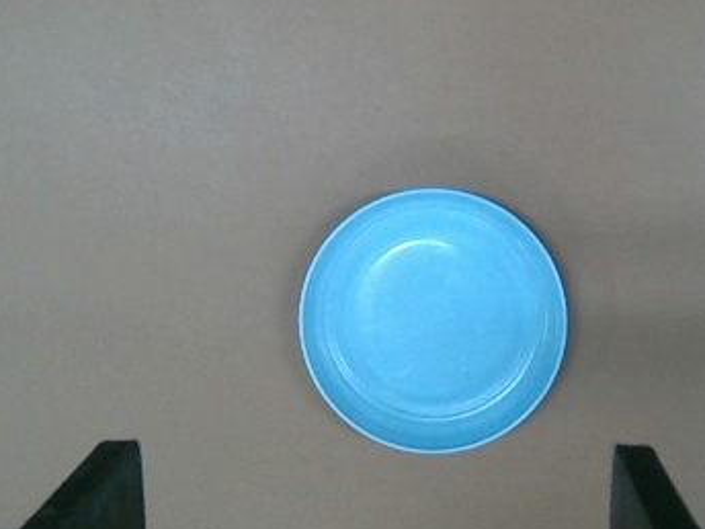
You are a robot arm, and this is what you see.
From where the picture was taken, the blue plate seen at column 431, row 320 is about 61cm away.
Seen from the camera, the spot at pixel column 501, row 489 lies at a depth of 63cm.
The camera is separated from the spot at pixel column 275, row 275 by 63cm.
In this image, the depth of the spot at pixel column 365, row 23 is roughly 59cm.
